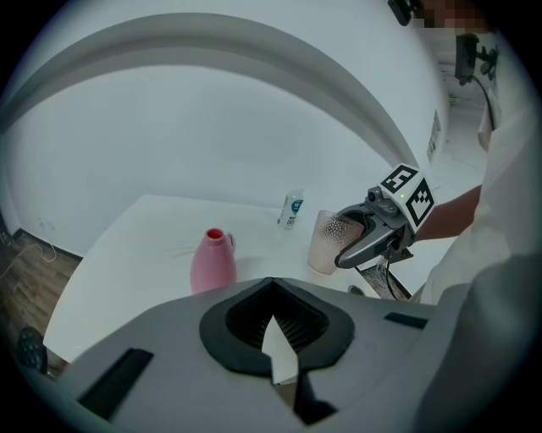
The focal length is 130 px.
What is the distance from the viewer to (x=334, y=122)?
54.8 cm

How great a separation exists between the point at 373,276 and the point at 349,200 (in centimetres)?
168.9

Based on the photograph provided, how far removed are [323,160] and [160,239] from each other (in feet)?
2.596

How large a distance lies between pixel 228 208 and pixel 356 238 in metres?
0.484

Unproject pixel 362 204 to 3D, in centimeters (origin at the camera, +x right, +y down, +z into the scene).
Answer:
(18.1, -2.5, 22.2)

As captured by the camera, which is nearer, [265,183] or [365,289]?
[365,289]

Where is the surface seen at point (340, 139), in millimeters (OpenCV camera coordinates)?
(390, -439, 606)

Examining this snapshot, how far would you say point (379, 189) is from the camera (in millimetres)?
175

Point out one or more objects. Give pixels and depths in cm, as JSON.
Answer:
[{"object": "cup", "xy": [331, 243], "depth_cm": 17.8}, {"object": "container", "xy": [212, 262], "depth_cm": 15.9}]

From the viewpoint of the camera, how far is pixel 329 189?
0.757 meters

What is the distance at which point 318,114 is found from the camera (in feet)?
1.679

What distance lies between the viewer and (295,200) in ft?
1.500

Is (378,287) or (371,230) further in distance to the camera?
(378,287)

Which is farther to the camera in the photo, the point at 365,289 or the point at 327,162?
the point at 327,162

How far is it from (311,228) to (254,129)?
515 millimetres

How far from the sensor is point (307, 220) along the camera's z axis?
659 millimetres

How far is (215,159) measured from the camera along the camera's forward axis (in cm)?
50.2

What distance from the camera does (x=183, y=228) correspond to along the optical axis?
1.133 feet
